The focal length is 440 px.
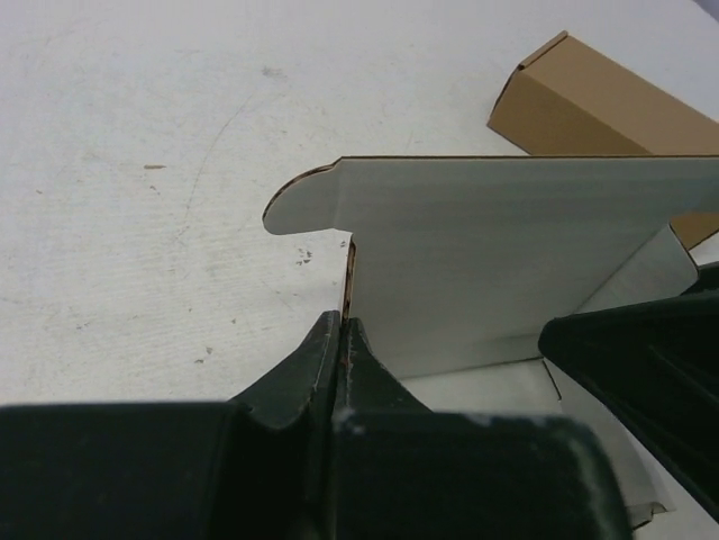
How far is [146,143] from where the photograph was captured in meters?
0.280

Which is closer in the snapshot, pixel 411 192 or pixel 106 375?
pixel 411 192

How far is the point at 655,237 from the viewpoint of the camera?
16.2 centimetres

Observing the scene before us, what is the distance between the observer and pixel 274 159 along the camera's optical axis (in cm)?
29.5

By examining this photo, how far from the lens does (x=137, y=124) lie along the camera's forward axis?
0.287m

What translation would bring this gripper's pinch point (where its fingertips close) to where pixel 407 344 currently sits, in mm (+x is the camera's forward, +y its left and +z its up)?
(42, -27, -13)

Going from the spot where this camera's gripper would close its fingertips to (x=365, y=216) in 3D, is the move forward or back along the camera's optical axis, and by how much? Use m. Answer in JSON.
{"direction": "back", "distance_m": 0.026}

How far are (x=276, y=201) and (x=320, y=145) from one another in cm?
21.0

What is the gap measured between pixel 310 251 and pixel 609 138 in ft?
0.736

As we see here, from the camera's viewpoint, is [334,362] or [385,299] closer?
[334,362]

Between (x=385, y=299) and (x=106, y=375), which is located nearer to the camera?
(x=385, y=299)

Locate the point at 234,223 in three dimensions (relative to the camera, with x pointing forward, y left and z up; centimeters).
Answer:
(26.1, 7.3, 3.0)

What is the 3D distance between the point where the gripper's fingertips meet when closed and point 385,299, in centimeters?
1.9

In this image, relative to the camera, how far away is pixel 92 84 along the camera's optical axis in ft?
0.978

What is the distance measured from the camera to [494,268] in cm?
15.8

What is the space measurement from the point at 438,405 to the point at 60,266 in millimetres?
206

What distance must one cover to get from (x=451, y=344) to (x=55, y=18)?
14.56 inches

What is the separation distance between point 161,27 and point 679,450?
0.412 meters

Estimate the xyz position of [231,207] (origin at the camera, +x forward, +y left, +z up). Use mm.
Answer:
(267, 76, 41)

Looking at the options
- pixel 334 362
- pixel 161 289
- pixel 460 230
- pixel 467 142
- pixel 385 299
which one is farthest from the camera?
pixel 467 142

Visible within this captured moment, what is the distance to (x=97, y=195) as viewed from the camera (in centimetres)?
25.2

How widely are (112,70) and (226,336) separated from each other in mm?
223

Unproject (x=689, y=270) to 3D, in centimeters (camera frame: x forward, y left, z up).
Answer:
(15.4, -11.7, 0.2)

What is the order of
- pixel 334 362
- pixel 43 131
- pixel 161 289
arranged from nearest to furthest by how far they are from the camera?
pixel 334 362
pixel 161 289
pixel 43 131

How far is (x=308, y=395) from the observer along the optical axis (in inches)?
3.21

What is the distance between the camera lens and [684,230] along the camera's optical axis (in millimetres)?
311

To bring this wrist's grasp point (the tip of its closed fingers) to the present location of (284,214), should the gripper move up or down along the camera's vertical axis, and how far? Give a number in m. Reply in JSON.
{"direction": "up", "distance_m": 0.033}
